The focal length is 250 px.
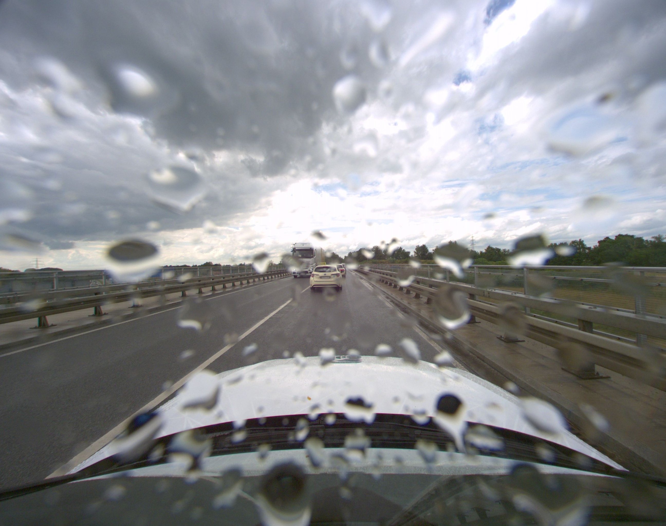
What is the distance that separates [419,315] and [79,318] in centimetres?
943

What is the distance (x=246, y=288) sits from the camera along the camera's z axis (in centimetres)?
1585

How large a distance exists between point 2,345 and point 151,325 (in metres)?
2.30

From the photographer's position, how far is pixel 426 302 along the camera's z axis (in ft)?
27.0

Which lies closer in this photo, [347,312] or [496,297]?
[496,297]

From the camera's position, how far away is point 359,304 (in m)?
8.94

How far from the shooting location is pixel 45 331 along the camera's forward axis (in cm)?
563

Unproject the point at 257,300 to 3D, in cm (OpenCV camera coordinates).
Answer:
(-331, 161, 1029)

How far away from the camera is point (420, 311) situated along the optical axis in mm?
7131

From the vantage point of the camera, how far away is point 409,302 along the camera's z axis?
8.79 meters

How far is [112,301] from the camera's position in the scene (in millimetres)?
7493

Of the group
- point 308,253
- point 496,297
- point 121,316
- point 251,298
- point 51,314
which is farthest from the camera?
point 308,253

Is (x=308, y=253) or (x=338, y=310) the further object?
(x=308, y=253)

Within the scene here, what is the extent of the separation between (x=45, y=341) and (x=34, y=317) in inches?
38.2

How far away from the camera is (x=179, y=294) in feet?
41.5

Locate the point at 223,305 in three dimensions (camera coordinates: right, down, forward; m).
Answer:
(-4.22, 1.61, 9.21)

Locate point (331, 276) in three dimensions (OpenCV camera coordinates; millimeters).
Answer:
(-319, 788, 12951)

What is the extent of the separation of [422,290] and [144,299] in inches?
443

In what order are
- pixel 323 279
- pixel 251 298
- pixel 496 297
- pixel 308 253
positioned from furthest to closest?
1. pixel 308 253
2. pixel 323 279
3. pixel 251 298
4. pixel 496 297

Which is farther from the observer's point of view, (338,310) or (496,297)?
(338,310)

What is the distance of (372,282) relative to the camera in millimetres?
18231

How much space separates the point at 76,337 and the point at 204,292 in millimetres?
7706

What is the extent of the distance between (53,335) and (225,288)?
9785 mm
